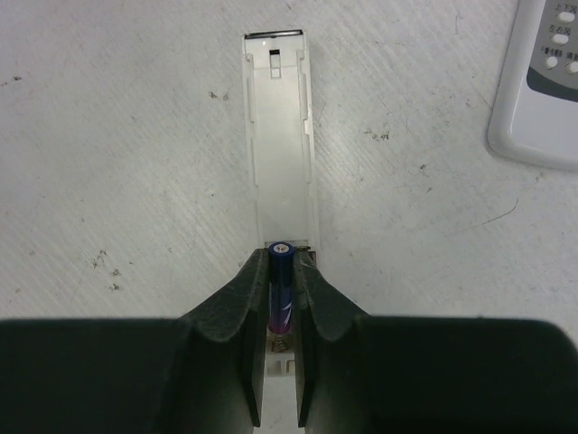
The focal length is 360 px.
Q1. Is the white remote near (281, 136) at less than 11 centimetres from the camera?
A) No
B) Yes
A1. A) No

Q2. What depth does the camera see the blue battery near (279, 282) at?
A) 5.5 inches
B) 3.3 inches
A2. A) 5.5 inches

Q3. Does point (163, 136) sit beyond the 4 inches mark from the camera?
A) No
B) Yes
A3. B) Yes

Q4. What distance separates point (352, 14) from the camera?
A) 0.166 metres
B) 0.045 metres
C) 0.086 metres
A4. A) 0.166 metres

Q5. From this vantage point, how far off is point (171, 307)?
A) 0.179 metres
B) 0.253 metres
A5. A) 0.179 metres

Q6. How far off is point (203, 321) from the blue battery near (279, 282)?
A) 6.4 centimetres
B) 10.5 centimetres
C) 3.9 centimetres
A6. A) 6.4 centimetres

